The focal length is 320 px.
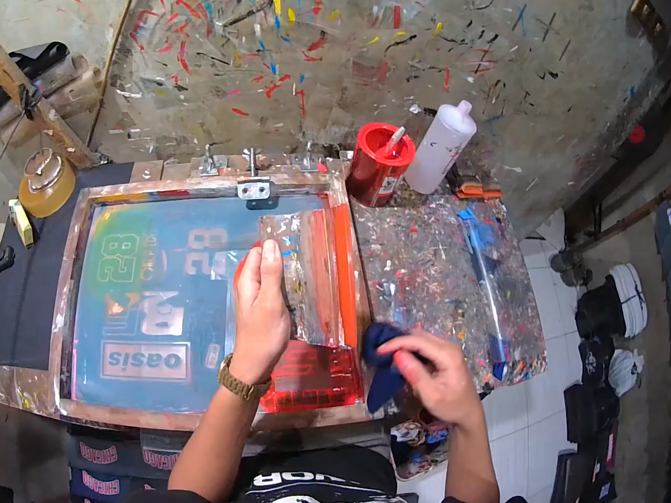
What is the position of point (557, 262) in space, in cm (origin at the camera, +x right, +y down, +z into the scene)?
(131.5, 6.2, 153.8)

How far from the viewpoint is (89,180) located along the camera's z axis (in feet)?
1.84

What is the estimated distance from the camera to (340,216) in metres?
0.28

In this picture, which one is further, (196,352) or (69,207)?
(69,207)

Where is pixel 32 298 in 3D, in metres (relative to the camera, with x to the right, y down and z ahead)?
(-0.615, 0.099, 0.425)

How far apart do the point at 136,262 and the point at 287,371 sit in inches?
13.31

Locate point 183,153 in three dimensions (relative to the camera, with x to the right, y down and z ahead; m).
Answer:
(-0.353, -0.235, 0.667)

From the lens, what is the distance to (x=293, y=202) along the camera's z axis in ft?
2.06

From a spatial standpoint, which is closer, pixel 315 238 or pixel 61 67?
pixel 315 238

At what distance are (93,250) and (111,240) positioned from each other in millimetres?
45

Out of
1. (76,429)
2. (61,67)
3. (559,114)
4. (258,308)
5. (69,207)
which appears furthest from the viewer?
(76,429)

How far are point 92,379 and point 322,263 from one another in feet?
1.53

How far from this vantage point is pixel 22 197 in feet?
1.54

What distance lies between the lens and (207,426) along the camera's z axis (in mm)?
275

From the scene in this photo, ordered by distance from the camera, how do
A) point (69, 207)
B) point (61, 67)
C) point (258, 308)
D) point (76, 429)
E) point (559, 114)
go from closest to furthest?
1. point (258, 308)
2. point (61, 67)
3. point (69, 207)
4. point (559, 114)
5. point (76, 429)

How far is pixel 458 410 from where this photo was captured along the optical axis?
29.5 centimetres

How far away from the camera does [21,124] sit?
0.42m

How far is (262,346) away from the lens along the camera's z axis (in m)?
0.28

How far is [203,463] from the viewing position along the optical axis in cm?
26.8

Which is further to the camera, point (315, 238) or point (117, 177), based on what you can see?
point (117, 177)

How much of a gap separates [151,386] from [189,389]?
0.07 meters

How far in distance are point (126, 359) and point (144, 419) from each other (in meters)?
0.12

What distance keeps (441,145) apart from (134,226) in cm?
62.3
